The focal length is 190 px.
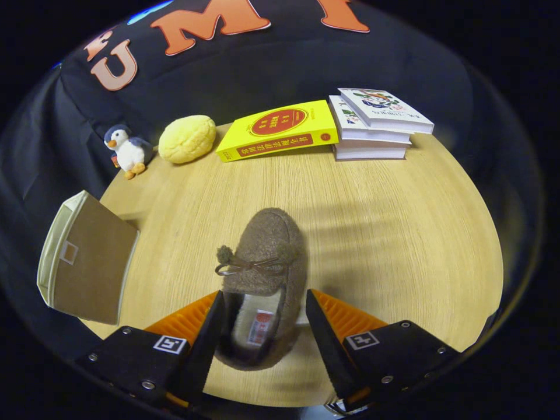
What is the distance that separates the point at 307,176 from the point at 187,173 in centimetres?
30.0

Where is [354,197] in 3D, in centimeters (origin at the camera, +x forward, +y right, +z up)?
(30.2, 12.4, 2.5)

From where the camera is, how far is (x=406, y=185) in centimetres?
29.7

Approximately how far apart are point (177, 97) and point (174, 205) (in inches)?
20.83

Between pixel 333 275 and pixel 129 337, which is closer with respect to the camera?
pixel 129 337

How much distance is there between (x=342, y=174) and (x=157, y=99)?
0.767 metres

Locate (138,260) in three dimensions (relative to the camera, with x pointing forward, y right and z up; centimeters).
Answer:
(29.8, -28.5, -11.5)

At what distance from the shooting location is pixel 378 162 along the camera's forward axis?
0.339 meters

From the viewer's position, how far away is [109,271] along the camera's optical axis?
0.235 m

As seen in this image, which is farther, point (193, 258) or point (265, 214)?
point (193, 258)

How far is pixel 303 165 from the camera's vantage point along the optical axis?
0.368 metres

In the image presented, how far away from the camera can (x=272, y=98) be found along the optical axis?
0.533 m

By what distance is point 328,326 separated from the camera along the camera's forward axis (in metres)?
0.087

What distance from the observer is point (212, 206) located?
0.348 metres

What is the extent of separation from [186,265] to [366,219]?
0.300 m

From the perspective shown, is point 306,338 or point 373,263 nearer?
point 306,338

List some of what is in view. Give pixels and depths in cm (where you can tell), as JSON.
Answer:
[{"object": "yellow bun-shaped toy", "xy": [186, 139], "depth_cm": 39.9}, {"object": "fuzzy brown slipper", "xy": [265, 275], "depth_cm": 17.0}, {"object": "yellow book", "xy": [279, 130], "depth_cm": 36.5}, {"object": "beige fabric storage box", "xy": [80, 265]}, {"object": "small plush penguin", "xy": [128, 149], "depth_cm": 45.3}, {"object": "round wooden tabletop", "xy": [398, 233], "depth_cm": 24.6}]

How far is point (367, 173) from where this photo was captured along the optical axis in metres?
0.328
